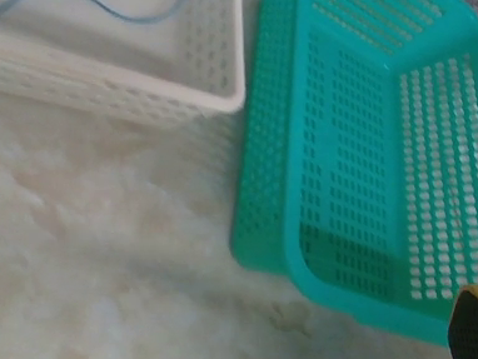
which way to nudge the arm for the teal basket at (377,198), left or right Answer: right
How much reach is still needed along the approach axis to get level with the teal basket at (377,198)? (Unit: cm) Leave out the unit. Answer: 34
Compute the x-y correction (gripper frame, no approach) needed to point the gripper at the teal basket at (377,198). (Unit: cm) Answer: 17 to the right, 21 down
